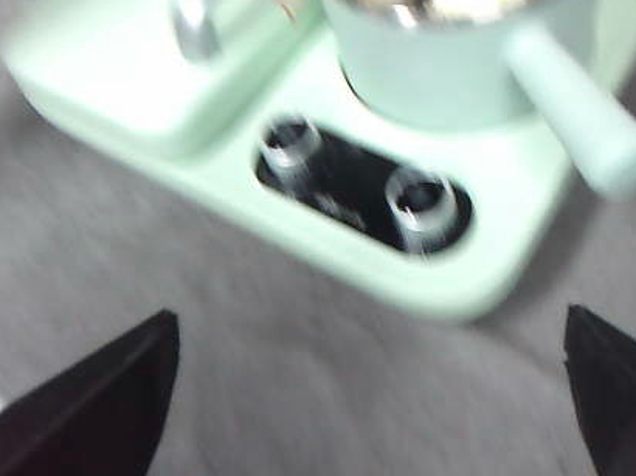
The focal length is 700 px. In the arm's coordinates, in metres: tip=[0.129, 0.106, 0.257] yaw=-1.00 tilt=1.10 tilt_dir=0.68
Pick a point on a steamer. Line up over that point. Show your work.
Steamer: at (450, 59)
Where the gripper would land: below the image
Offset right in the image ~ 0.013 m
Offset up in the image ~ 0.205 m
Image right, in the arm's axes = (cos(yaw), sin(yaw)) = (cos(-1.00), sin(-1.00)) = (0.540, -0.841)
Image up, in the arm's axes = (-sin(yaw), cos(yaw)) = (0.841, 0.540)
Move = offset right * image right + offset up * image up = 0.013 * (0.540, -0.841) + 0.205 * (0.841, 0.540) = (0.179, 0.100) m
New position = tip + move = (0.129, 0.106) + (0.179, 0.100) = (0.308, 0.206) m
Distance to move = sqrt(0.179**2 + 0.100**2) = 0.205 m
Lined up already (within 0.02 m)? 0.205 >= 0.02, so no
